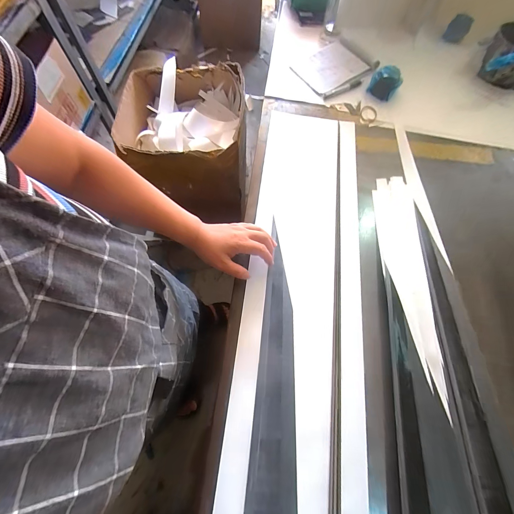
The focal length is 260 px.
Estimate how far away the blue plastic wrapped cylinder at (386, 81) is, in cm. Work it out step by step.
Endpoints: (396, 66), (373, 97)
True size: about 10.0 cm
Apparent size = sqrt((396 - 373)^2 + (97 - 66)^2) = 39 px
Depth = focal length * true size / apparent size = 260 * 10.0 / 39 = 66.7 cm
